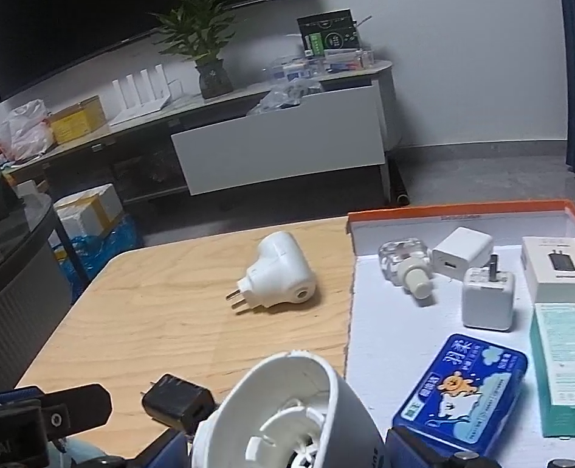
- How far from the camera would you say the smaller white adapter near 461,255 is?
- roughly 380 millimeters
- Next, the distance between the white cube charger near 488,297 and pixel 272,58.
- roughly 1513 millimeters
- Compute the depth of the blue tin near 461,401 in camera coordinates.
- roughly 233 millimeters
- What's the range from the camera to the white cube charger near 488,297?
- roughly 311 millimeters
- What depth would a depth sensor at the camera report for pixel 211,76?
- roughly 1454 millimeters
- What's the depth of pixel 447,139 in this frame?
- roughly 1706 millimeters
